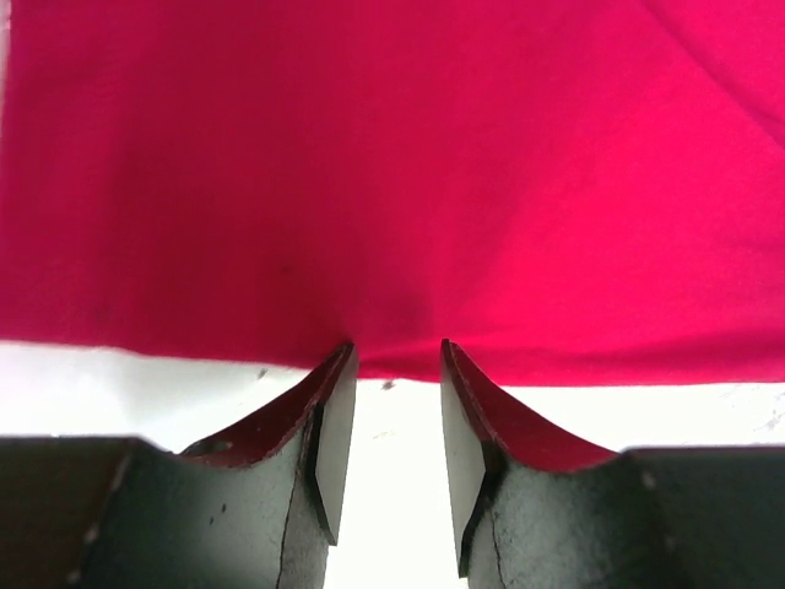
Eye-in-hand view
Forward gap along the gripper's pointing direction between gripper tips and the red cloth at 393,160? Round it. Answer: 3cm
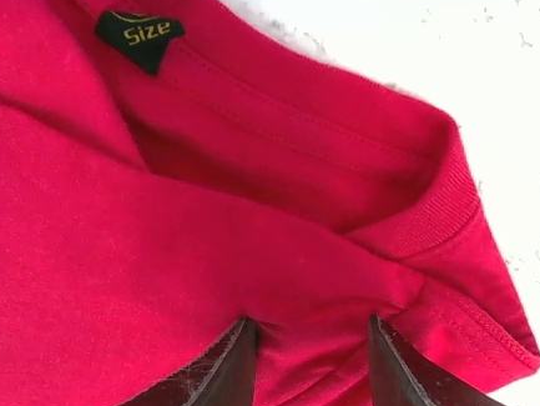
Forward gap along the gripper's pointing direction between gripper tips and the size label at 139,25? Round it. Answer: 4cm
